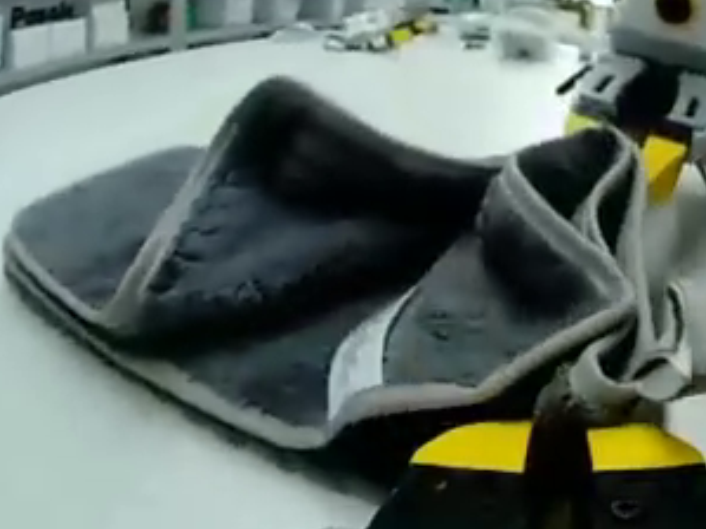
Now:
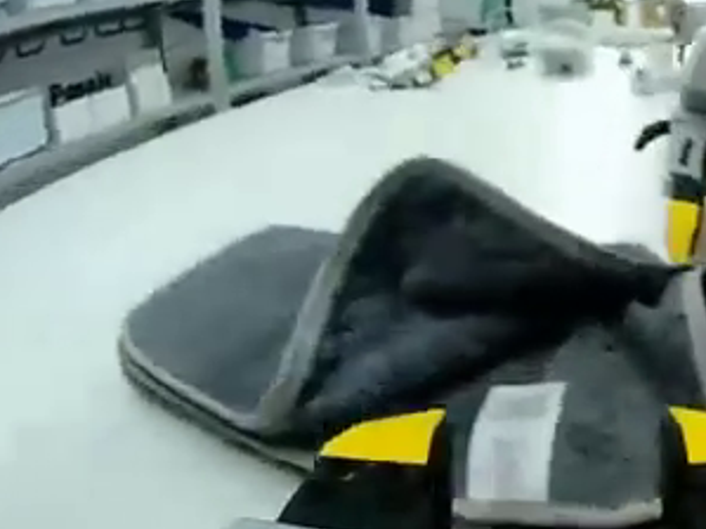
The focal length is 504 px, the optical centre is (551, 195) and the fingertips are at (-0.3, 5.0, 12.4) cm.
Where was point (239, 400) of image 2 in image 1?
[99, 298]
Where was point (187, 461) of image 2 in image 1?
[49, 366]
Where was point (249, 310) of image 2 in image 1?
[140, 214]
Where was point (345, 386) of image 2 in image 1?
[203, 289]
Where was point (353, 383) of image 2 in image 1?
[210, 287]
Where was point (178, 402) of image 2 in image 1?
[46, 300]
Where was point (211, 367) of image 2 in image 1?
[83, 264]
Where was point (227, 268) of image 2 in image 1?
[133, 177]
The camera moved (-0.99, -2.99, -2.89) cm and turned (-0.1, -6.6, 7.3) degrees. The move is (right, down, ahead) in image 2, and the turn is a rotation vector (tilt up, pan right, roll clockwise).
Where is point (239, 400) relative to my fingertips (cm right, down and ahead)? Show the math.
Match in image 1: (99, 298)
Lens distortion: significant, but it mostly cancels in the depth
Corrected for the turn = (99, 298) rotated by (0.1, 6.6, -7.3) degrees = (209, 336)
Shift in y = 336 - 400 = -64 px
Pixels from centre = 336 - 195 = 141 px
Depth = (focal length * move down - pixels from centre * move ahead) / shift = (504 * (-2.99) - 141 * (-2.89)) / (-64) = (-1506.96 - (-407.49)) / (-64) = -1099.47 / (-64) = 17.2 cm
Right of the camera: about -13.3 cm
Down from the camera: about 8.7 cm
Offset = (right, down, depth) - fingertips = (-13.3, 8.7, 17.2) - (-0.3, 5.0, 12.4) = (-13.0, 3.7, 4.8) cm
Between the fingers? no
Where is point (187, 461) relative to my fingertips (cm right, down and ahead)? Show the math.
Match in image 1: (49, 366)
Lens distortion: significant, but it mostly cancels in the depth
Corrected for the turn = (49, 366) rotated by (0.1, 6.6, -7.3) degrees = (176, 402)
Shift in y = 402 - 461 = -59 px
Pixels from centre = 402 - 195 = 207 px
Depth = (focal length * move down - pixels from centre * move ahead) / shift = (504 * (-2.99) - 207 * (-2.89)) / (-59) = (-1506.96 - (-598.23)) / (-59) = -908.73 / (-59) = 15.4 cm
Right of the camera: about -15.9 cm
Down from the camera: about 11.6 cm
Offset = (right, down, depth) - fingertips = (-15.9, 11.6, 15.4) - (-0.3, 5.0, 12.4) = (-15.6, 6.6, 3.0) cm
Between the fingers? no
